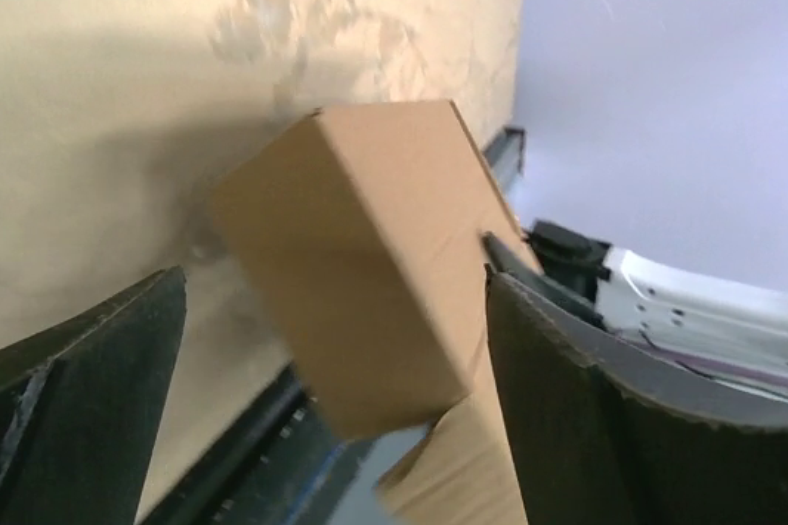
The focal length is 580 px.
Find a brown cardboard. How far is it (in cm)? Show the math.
Location: (352, 222)
Edge pixels: (308, 117), (465, 398)
Size in the image = sqrt((465 - 308)^2 + (398 - 117)^2) = 322 px
Physical size: about 9.3 cm
Distance = focal length * physical size / size in the image = 580 * 9.3 / 322 = 16.8 cm
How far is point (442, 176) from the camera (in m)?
0.25
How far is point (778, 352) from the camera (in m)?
0.46
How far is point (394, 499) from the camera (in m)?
0.16
